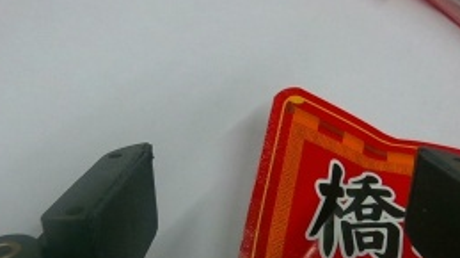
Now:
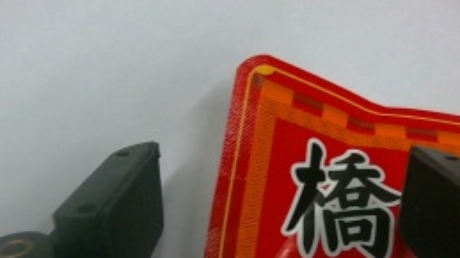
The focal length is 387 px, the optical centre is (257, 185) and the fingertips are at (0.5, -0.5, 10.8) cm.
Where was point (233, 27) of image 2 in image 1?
[267, 65]
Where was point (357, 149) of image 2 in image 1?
[371, 172]
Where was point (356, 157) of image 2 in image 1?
[370, 178]
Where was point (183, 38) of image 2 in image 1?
[225, 72]
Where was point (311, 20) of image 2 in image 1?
[333, 63]
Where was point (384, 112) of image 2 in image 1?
[395, 143]
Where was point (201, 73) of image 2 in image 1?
[238, 101]
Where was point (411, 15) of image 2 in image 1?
[419, 64]
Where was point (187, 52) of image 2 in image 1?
[228, 83]
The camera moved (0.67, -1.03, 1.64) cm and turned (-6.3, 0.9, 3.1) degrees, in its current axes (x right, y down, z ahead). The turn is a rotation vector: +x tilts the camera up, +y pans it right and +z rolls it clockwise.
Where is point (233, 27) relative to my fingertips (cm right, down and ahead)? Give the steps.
Same point in image 1: (267, 65)
Lens distortion: small
Corrected for the turn = (267, 65) rotated by (6.3, -0.9, -3.1) degrees = (253, 16)
Shift in x = 253 - 233 = 20 px
Pixels from centre = 253 - 257 = -4 px
Depth = (focal length * move right - pixels from centre * move ahead) / shift = (387 * 0.67 - (-4) * 1.64) / 20 = (259.29 - (-6.56)) / 20 = 265.85 / 20 = 13.3 cm
Right of the camera = (x - centre x) * depth / focal length = (233 - 257) * 13.3 / 387 = -0.8 cm
Down from the camera = (y - centre y) * depth / focal length = (27 - 185) * 13.3 / 387 = -5.4 cm
Offset = (right, down, depth) - fingertips = (-0.8, -5.4, 13.3) - (0.5, -0.5, 10.8) = (-1.3, -4.9, 2.5) cm
Would the fingertips close on that exact spot? no
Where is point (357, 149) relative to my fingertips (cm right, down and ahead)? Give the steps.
Same point in image 1: (371, 172)
Lens distortion: small
Corrected for the turn = (371, 172) rotated by (6.3, -0.9, -3.1) degrees = (364, 123)
Shift in y = 123 - 149 = -26 px
Pixels from centre = 123 - 185 = -62 px
Depth = (focal length * move down - pixels from centre * move ahead) / shift = (387 * (-1.03) - (-62) * 1.64) / (-26) = (-398.61 - (-101.68)) / (-26) = -296.93 / (-26) = 11.4 cm
Right of the camera = (x - centre x) * depth / focal length = (357 - 257) * 11.4 / 387 = 2.9 cm
Down from the camera = (y - centre y) * depth / focal length = (149 - 185) * 11.4 / 387 = -1.1 cm
Offset = (right, down, depth) - fingertips = (2.9, -1.1, 11.4) - (0.5, -0.5, 10.8) = (2.4, -0.6, 0.6) cm
Would the fingertips close on that exact spot? maybe
